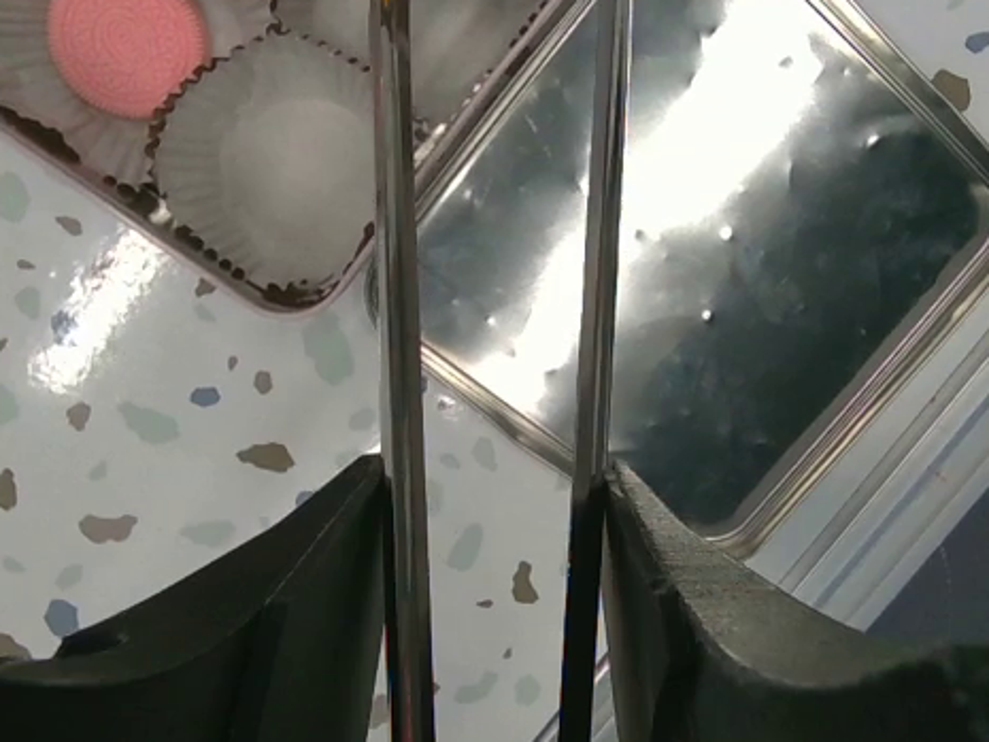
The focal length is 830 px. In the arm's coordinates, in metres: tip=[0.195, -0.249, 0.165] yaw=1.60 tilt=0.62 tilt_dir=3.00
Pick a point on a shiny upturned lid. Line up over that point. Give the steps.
Shiny upturned lid: pixel (781, 226)
Spot straight below the gripper: (459, 306)
Error right in the picture ≈ 0.118 m
Error up in the picture ≈ 0.029 m
Picture right, in the arm's axes = (cos(yaw), sin(yaw)) = (cos(1.60), sin(1.60)) = (-0.029, 1.000)
Picture up, in the arm's axes = (-sin(yaw), cos(yaw)) = (-1.000, -0.029)
Move = error right × picture right + error up × picture up = 0.118 × (-0.029, 1.000) + 0.029 × (-1.000, -0.029) = (-0.032, 0.117) m
Goal = tip + move = (0.195, -0.249) + (-0.032, 0.117) = (0.163, -0.132) m
Length of the move = √((-0.032)² + 0.117²) = 0.121 m
Lined up before the move (within 0.02 m)? 0.121 ≥ 0.02, so no
